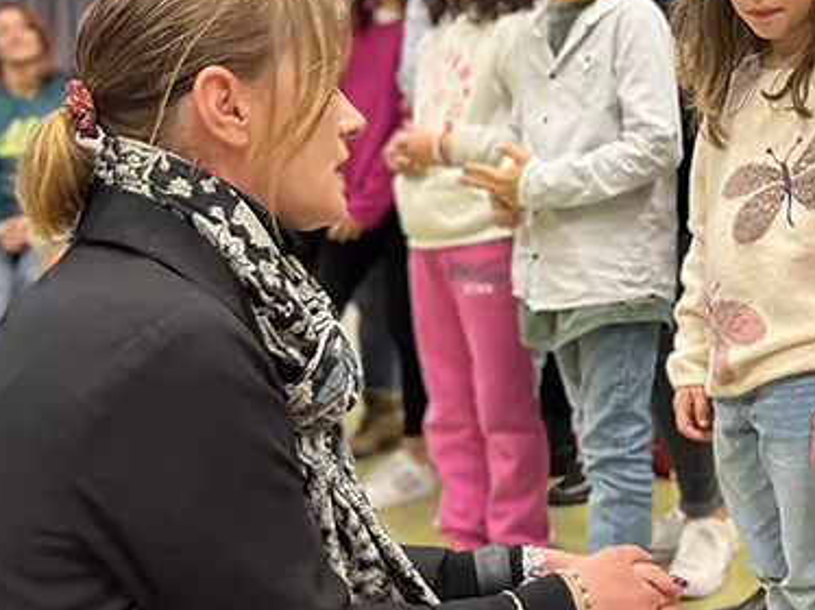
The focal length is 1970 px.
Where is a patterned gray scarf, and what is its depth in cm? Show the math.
Position in the image: (290, 354)
Edges: (134, 140), (421, 602)
Size in pixels = sqrt((421 - 134)^2 + (602 - 140)^2) = 544 px
Physical size: about 47.4 cm
Distance from the camera = focal length * physical size / size in pixels = 1970 * 47.4 / 544 = 171.7 cm
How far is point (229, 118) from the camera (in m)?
1.704
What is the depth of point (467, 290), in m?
3.024
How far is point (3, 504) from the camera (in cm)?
155.4
